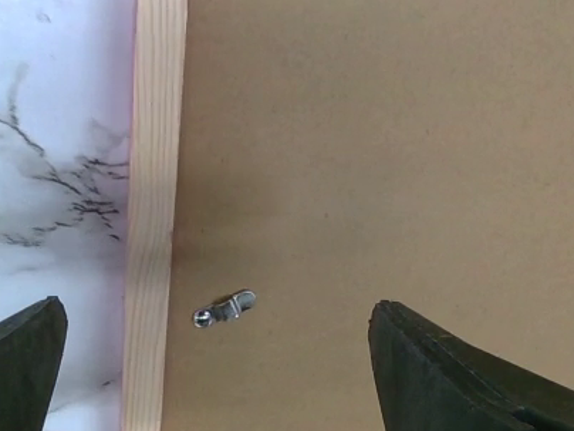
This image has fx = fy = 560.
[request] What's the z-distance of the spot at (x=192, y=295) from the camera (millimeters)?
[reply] 196 millimeters.
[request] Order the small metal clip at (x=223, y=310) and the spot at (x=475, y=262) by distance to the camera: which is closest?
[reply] The small metal clip at (x=223, y=310).
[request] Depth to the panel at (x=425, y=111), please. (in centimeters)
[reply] 20.8 centimeters.
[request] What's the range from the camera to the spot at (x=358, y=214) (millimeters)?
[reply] 212 millimeters.
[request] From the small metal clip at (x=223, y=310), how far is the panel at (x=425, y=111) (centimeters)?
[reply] 10.3 centimeters.
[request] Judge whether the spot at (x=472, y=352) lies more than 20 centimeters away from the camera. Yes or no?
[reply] No.
